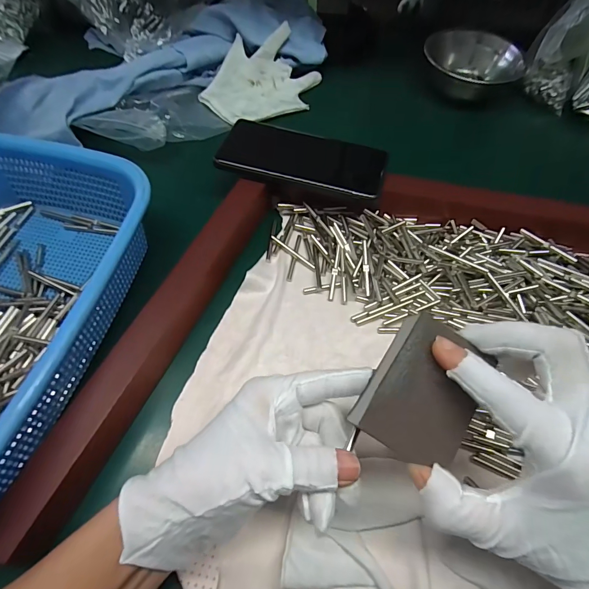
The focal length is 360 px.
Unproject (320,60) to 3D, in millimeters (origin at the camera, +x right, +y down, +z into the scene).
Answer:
(35, -309, 475)

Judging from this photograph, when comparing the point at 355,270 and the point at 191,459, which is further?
the point at 355,270

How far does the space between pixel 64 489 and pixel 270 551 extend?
0.129m

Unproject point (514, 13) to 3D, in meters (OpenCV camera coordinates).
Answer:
(0.358, -0.456, 0.586)

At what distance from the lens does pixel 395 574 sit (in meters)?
0.224

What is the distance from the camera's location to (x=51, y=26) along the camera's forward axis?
526 mm

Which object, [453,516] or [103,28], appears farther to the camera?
[103,28]

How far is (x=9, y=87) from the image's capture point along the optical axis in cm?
40.3

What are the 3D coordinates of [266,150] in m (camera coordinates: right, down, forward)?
(-0.028, -0.143, 0.359)

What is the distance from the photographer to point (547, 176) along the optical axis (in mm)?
498

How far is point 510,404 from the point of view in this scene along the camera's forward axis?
0.156 m

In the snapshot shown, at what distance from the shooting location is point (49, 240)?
339mm

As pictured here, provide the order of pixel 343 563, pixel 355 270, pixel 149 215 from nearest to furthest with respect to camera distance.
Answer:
1. pixel 343 563
2. pixel 355 270
3. pixel 149 215

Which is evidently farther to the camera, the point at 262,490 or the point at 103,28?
the point at 103,28

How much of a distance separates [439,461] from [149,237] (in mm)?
413

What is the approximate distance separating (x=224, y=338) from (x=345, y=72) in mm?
446

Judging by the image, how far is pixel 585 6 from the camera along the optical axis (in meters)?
0.407

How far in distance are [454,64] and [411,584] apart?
574mm

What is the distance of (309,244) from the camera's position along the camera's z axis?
354 mm

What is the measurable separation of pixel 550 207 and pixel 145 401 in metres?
0.410

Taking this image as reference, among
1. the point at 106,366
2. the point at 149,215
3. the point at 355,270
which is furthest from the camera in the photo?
the point at 149,215

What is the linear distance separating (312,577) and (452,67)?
0.585 meters

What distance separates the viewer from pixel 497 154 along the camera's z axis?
0.507m
